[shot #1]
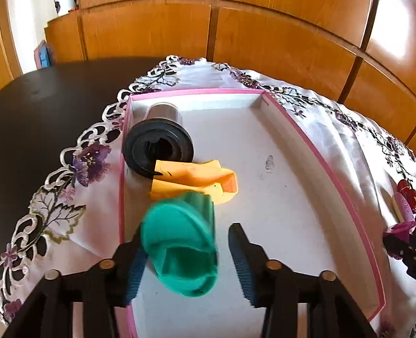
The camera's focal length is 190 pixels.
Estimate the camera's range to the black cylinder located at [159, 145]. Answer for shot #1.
~0.156 m
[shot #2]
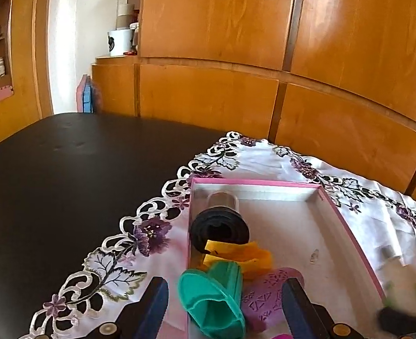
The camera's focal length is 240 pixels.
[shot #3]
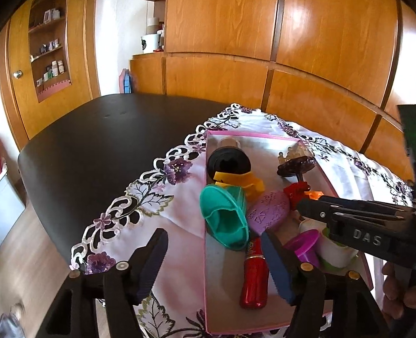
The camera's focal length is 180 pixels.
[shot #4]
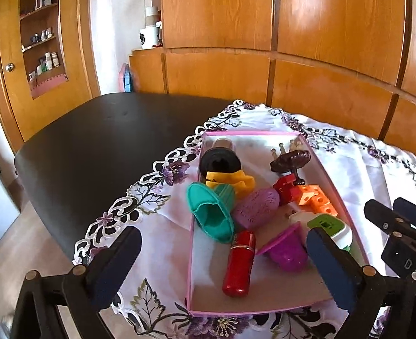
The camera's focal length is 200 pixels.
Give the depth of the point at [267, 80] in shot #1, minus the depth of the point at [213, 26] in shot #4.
-0.113 m
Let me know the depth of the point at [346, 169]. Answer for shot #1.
~0.228 m
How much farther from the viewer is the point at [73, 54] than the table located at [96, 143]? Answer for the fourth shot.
~0.797 m
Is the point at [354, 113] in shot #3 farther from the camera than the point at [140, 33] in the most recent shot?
No
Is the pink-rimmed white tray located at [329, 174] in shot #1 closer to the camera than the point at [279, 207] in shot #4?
Yes
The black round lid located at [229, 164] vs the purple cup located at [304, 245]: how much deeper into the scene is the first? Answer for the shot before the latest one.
~0.102 m
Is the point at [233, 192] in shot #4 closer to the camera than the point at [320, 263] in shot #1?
No
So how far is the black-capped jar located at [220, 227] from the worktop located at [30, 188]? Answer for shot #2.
~0.356 m
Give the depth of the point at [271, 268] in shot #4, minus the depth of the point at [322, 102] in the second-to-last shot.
-0.234 m
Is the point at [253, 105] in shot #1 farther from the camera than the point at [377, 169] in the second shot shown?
No
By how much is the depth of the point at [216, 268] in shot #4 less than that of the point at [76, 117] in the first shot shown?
0.040 m
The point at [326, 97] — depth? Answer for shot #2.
~0.467 m
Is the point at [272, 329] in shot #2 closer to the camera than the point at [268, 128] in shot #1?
Yes
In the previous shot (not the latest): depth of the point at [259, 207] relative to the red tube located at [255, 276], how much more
~0.054 m
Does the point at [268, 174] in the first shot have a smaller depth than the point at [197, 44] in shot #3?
Yes
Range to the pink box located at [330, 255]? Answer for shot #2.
~0.247 m
